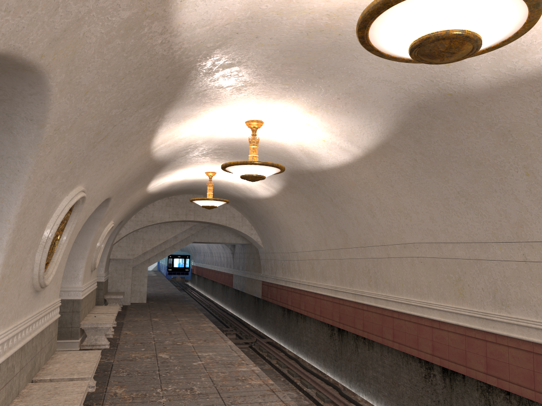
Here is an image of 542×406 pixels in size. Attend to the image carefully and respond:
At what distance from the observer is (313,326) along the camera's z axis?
12674 mm

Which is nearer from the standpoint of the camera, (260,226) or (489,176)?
(489,176)

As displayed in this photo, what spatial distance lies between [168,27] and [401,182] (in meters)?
4.80

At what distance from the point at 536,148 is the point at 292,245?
940 cm

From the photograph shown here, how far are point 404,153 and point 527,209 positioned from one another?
70.8 inches

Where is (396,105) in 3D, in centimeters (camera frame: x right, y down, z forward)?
(152, -118, 568)

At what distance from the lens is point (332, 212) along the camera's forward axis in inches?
400

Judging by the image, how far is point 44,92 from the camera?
2.76 meters

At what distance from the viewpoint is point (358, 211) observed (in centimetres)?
905

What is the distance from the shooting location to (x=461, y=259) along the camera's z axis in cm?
666

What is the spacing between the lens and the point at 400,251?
819 cm

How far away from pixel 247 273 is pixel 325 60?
1588 centimetres

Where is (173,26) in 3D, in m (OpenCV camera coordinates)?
(-0.70, -1.27, 3.37)

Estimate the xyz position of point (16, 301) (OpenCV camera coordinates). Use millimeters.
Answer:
(-2319, 895, 4280)

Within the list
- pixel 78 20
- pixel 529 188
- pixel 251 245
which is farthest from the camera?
pixel 251 245

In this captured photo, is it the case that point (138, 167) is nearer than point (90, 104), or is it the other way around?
point (90, 104)

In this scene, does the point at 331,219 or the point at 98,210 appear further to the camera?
the point at 331,219

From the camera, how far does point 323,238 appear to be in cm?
1134

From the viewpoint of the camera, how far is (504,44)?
9.48 ft

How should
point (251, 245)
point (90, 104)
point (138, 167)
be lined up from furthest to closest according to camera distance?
point (251, 245) → point (138, 167) → point (90, 104)

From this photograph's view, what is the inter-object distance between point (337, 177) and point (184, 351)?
14.8 ft

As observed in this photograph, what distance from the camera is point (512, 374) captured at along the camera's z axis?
581 centimetres

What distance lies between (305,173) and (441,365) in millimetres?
4373
